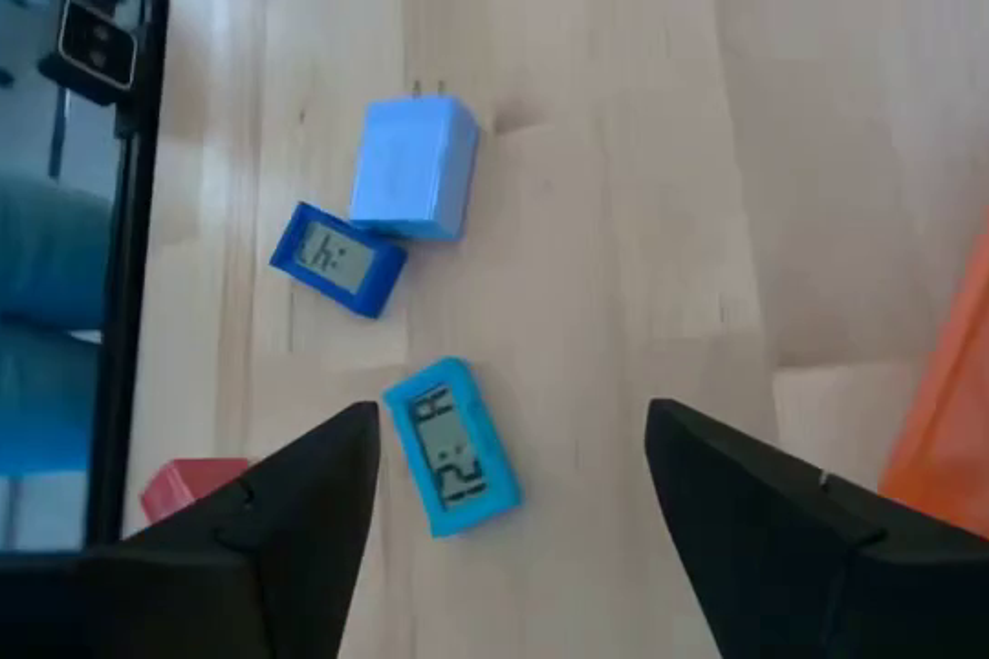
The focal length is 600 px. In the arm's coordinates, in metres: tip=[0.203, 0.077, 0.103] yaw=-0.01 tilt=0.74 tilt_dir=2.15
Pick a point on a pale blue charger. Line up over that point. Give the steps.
Pale blue charger: pixel (420, 138)
Going straight down, the gripper lands at: (645, 447)
Error right in the image ≈ -0.077 m
Error up in the image ≈ 0.127 m
Image right, in the arm's axes = (cos(yaw), sin(yaw)) = (cos(-0.01), sin(-0.01)) = (1.000, -0.010)
Image up, in the arm's axes = (-sin(yaw), cos(yaw)) = (0.010, 1.000)
Move = error right × image right + error up × image up = -0.077 × (1.000, -0.010) + 0.127 × (0.010, 1.000) = (-0.076, 0.128) m
New position = tip + move = (0.203, 0.077) + (-0.076, 0.128) = (0.127, 0.205) m
Distance to move = √((-0.076)² + 0.128²) = 0.149 m
Lined up to begin with (within 0.02 m)? 0.149 ≥ 0.02, so no
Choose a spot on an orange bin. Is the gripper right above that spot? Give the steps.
Orange bin: pixel (969, 473)
Going straight down, the gripper lands at: (645, 447)
Error right in the image ≈ 0.090 m
Error up in the image ≈ -0.008 m
Image right, in the arm's axes = (cos(yaw), sin(yaw)) = (cos(-0.01), sin(-0.01)) = (1.000, -0.010)
Image up, in the arm's axes = (-sin(yaw), cos(yaw)) = (0.010, 1.000)
Move = error right × image right + error up × image up = 0.090 × (1.000, -0.010) + (-0.008) × (0.010, 1.000) = (0.090, -0.009) m
New position = tip + move = (0.203, 0.077) + (0.090, -0.009) = (0.293, 0.068) m
Distance to move = √(0.090² + (-0.009)²) = 0.090 m
Lined up (within 0.02 m)? 0.090 ≥ 0.02, so no
